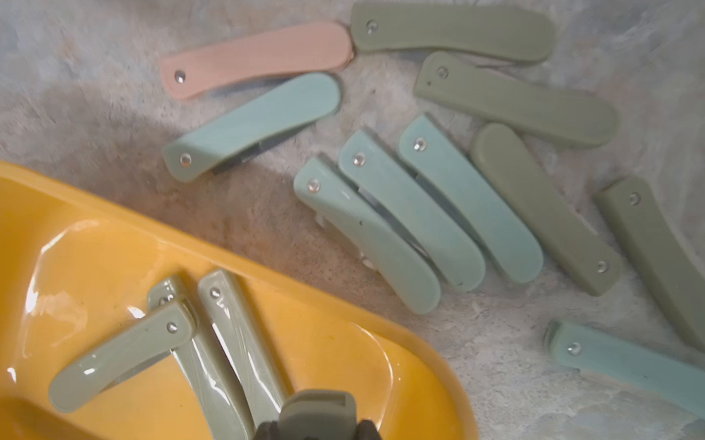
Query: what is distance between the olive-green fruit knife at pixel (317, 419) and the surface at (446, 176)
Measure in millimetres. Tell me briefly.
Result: Roughly 133 millimetres.
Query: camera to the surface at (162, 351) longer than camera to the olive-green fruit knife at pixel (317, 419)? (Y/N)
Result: Y
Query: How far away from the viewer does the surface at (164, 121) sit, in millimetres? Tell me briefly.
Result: Roughly 181 millimetres.
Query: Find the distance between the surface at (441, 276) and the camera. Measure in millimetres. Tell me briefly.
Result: 186 millimetres or so.
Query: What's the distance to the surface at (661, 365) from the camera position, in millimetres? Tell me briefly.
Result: Its depth is about 184 millimetres.
